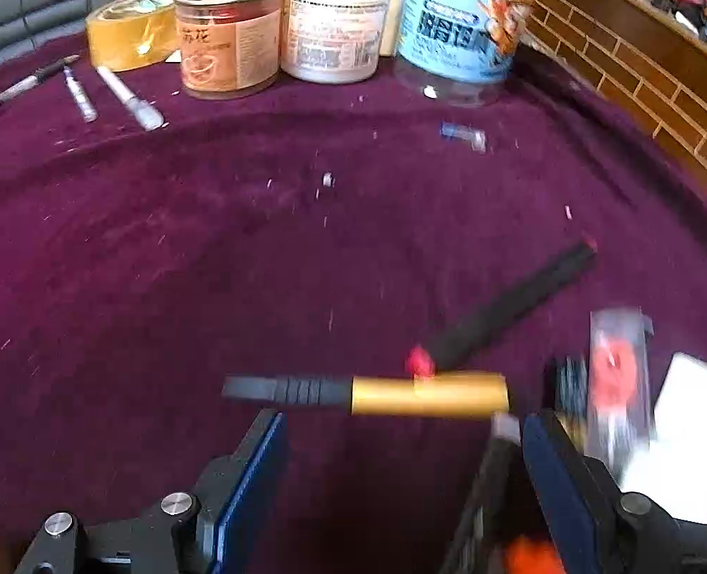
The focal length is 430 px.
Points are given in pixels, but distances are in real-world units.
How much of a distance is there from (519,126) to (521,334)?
0.196 m

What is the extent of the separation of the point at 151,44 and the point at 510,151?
32.1 centimetres

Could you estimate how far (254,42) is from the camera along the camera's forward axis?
0.267m

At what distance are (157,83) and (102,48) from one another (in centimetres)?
8.7

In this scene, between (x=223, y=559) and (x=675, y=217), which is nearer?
(x=223, y=559)

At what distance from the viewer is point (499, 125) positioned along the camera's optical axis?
31.0 cm

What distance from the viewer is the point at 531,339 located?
0.201 metres

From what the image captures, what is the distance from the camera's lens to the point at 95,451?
0.479 ft

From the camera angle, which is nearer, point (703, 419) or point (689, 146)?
point (703, 419)

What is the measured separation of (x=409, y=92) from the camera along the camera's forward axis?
322 mm

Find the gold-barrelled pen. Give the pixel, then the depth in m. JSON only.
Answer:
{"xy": [401, 395], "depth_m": 0.173}

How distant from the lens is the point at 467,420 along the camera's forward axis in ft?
0.569

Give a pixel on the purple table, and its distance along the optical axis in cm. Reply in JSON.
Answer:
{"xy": [119, 289], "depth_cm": 19.1}

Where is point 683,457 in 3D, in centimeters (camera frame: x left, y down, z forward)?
(-14.3, 7.5, 13.8)

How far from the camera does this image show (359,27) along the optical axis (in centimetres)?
28.1

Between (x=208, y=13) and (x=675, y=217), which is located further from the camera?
(x=675, y=217)

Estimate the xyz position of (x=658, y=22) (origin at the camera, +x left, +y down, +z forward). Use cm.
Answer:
(-63.1, -58.8, 62.6)

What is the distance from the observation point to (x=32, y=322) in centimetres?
17.4

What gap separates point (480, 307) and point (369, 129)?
0.152 metres
